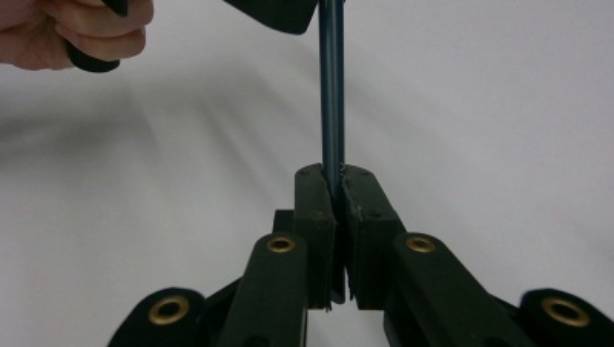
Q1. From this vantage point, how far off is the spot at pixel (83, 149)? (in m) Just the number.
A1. 0.205

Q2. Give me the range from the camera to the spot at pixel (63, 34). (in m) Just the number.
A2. 0.176

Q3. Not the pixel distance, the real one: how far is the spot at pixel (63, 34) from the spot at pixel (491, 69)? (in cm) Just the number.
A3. 26.3

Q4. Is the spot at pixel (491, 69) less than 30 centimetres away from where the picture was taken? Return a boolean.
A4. true

